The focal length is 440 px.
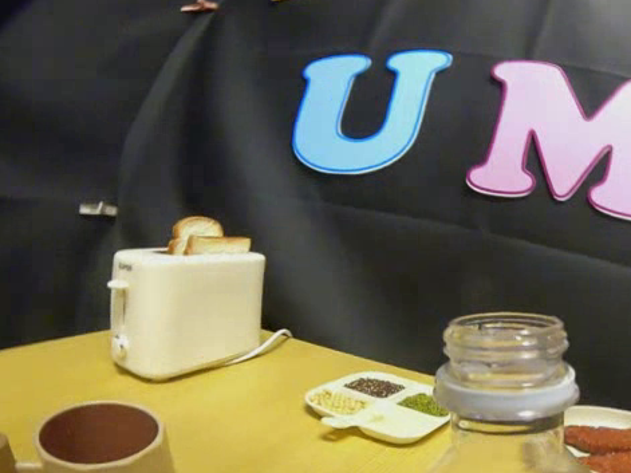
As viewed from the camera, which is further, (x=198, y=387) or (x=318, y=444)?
(x=198, y=387)

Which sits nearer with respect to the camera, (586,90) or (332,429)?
(332,429)

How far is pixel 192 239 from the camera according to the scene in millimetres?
585

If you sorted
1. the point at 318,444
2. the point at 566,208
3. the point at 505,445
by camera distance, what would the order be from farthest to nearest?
1. the point at 566,208
2. the point at 318,444
3. the point at 505,445

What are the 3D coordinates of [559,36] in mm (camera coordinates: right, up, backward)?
(383, 467, -672)

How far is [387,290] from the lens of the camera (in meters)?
0.750

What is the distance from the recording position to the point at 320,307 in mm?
817

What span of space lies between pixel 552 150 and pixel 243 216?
62.6cm

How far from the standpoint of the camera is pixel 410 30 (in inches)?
32.89

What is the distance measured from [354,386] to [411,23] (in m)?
0.814

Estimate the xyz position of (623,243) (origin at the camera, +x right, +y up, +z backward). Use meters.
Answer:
(0.460, 0.009, -0.553)

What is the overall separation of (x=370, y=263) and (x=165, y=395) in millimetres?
440

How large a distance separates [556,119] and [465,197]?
0.723 feet

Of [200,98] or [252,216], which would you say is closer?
[252,216]

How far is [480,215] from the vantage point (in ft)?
2.243

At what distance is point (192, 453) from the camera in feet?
1.097

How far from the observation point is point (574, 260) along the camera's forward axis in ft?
1.937

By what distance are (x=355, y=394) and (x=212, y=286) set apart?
0.247 m

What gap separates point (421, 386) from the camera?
1.686 ft

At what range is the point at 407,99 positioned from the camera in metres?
0.796

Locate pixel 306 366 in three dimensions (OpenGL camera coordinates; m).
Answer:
(-0.021, -0.213, -0.630)

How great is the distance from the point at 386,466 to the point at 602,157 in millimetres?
615

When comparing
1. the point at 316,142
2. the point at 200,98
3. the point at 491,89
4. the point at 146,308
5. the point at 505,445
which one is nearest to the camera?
the point at 505,445
